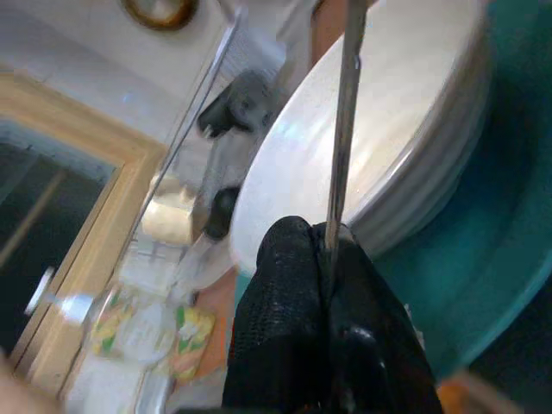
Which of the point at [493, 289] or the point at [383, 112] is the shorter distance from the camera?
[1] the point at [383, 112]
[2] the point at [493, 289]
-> [2] the point at [493, 289]
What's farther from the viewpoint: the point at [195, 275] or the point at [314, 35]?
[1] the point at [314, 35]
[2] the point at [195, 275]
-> [1] the point at [314, 35]
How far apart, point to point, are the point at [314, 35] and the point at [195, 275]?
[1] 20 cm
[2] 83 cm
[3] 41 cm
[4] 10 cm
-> [3] 41 cm
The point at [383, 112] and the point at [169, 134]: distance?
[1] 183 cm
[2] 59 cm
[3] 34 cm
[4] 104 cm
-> [2] 59 cm
